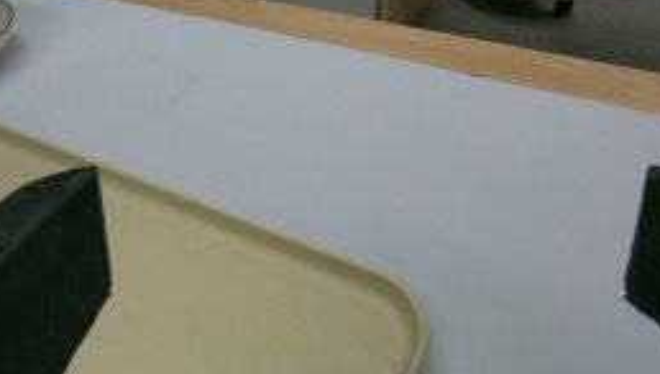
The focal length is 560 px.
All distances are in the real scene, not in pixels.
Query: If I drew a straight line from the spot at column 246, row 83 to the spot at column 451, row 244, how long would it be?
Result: 8.3 inches
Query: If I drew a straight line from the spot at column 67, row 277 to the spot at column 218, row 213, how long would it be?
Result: 8.9 inches
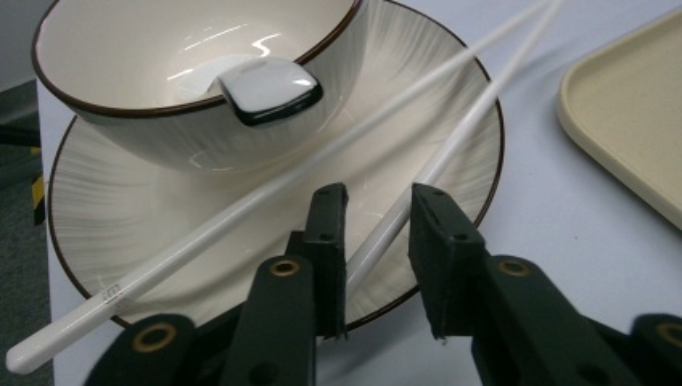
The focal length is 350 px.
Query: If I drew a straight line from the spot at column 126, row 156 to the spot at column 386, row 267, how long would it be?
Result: 5.4 inches
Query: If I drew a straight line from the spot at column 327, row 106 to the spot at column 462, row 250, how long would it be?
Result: 2.7 inches
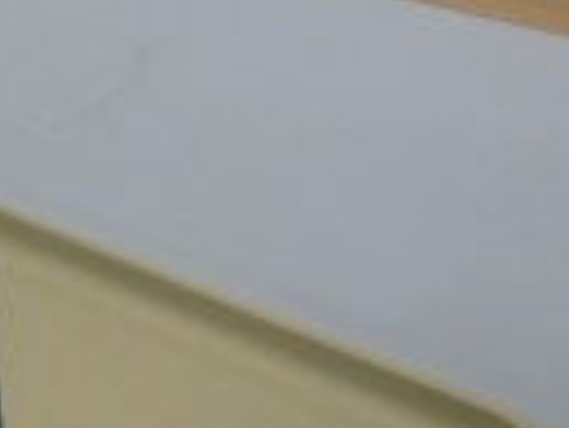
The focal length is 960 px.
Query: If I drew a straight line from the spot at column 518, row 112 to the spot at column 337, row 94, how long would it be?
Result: 2.9 inches
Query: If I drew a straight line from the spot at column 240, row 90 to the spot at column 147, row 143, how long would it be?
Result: 1.9 inches
